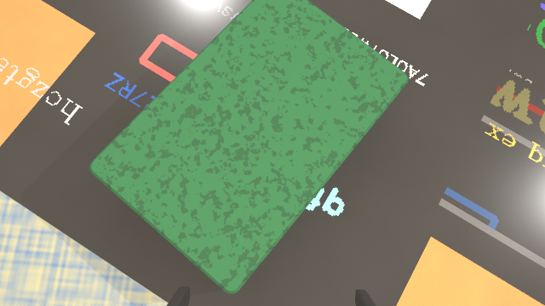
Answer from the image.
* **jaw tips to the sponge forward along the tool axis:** 2.4 in
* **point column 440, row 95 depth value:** 8.3 in
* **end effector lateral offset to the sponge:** 0.4 in to the left
